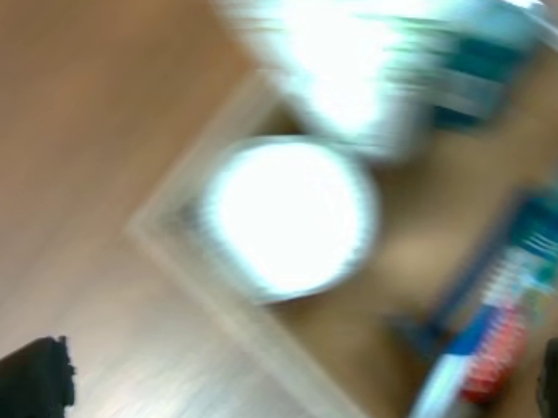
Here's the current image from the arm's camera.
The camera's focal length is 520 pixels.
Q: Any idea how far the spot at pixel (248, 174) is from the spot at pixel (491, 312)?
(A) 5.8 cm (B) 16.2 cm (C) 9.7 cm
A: B
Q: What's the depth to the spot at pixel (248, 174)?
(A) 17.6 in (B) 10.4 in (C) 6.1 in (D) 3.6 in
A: B
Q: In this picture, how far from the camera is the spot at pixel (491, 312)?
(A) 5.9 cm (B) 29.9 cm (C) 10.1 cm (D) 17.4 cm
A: B
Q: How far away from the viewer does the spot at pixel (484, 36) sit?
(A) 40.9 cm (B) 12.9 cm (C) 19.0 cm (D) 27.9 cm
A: C
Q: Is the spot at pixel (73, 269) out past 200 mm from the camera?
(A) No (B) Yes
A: B
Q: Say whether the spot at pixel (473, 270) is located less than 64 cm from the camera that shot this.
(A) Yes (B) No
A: A
